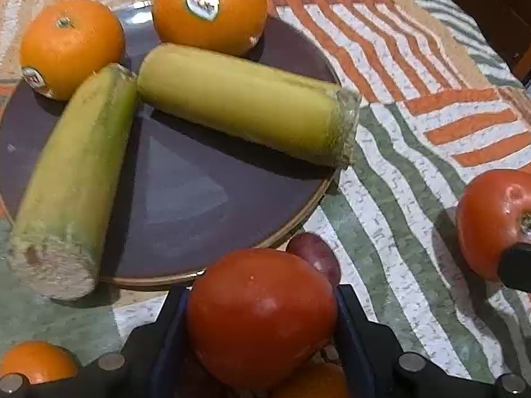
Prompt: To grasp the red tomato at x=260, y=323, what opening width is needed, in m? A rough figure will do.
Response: 0.05 m

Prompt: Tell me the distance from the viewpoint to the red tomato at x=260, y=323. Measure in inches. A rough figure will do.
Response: 4 in

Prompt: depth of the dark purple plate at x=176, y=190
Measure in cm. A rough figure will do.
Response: 16 cm

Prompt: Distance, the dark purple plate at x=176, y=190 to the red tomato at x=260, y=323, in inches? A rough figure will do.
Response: 4 in

